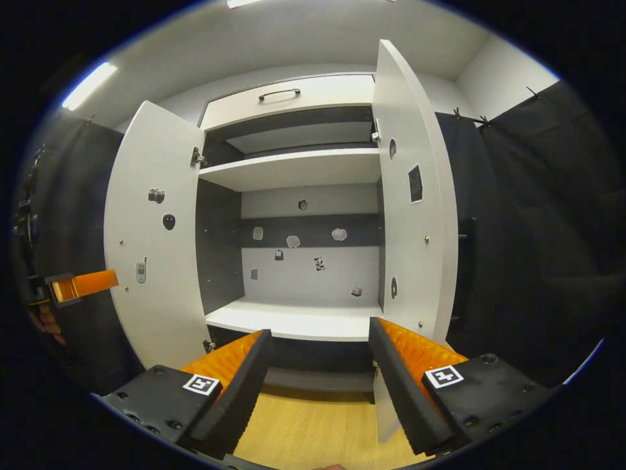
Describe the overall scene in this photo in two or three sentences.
A white cabinet with dark inner sides stands with its two doors swung open, showing empty shelves and small stickers on the doors and back. Black sheets or curtains hang on both sides, and ceiling lights shine above. Gripper fingers with orange inner parts reach in from the bottom of the view.
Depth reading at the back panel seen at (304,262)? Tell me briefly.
I'd say 0.713 metres.
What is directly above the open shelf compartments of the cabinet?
A white drawer front with a dark handle is above the open compartments.
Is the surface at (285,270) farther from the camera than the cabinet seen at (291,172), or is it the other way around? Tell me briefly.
the surface at (285,270)
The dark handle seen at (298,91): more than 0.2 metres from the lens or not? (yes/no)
Yes
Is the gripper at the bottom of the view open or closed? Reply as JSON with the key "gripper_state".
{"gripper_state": "open"}
